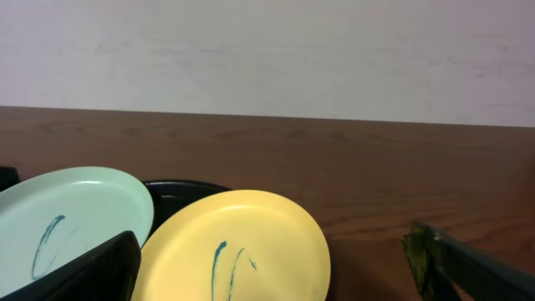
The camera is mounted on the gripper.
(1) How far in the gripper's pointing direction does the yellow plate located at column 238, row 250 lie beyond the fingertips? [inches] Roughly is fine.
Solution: Approximately 5 inches
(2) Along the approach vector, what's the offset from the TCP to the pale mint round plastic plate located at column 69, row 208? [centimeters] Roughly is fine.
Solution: Approximately 19 centimeters
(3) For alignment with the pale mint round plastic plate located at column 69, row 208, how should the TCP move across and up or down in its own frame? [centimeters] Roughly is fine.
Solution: Left by 23 centimeters, down by 12 centimeters
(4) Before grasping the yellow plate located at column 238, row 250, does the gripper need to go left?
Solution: Yes
